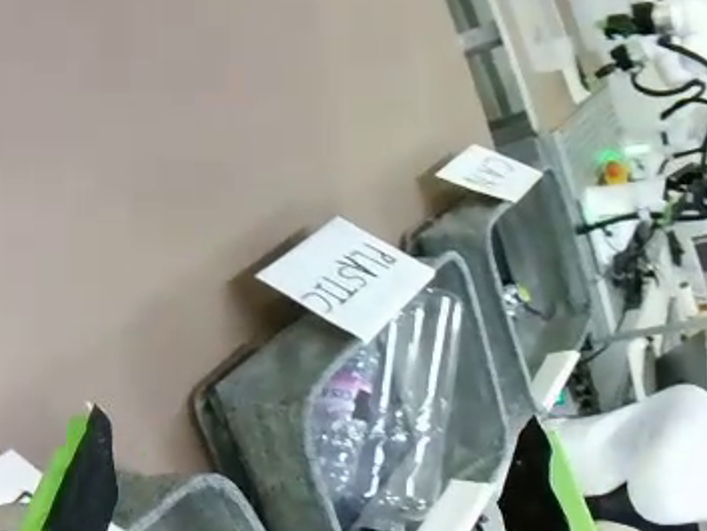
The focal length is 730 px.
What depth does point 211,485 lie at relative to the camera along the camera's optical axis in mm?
383

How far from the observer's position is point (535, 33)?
197.6cm

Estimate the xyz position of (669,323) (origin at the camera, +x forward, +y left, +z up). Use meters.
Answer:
(2.275, -1.062, -0.191)

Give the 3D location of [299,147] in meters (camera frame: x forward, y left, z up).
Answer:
(0.655, 0.048, 0.108)

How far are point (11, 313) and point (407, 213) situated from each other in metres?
0.487

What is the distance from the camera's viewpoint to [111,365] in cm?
44.7

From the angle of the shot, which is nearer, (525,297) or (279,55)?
(279,55)

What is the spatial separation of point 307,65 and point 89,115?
11.03 inches

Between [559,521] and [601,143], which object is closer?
[559,521]

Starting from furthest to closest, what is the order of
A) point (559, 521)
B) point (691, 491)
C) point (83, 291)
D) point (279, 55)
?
point (691, 491) → point (279, 55) → point (83, 291) → point (559, 521)

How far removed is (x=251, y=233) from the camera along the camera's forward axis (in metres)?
0.580

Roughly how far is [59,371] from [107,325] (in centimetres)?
4.9

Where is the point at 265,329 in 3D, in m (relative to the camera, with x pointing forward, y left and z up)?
(0.576, 0.070, -0.051)

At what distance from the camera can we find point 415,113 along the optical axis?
2.827 feet

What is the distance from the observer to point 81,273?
1.440 ft

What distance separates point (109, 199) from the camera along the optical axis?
1.531 ft

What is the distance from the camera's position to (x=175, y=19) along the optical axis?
0.548 meters

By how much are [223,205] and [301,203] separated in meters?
0.100

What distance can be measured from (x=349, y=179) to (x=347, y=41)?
0.164 meters

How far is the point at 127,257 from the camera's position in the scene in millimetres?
473

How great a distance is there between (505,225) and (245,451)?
1.970ft

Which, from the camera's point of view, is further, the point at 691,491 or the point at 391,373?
the point at 691,491

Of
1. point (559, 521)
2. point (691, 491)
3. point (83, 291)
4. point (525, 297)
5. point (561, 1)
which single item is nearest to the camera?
point (559, 521)
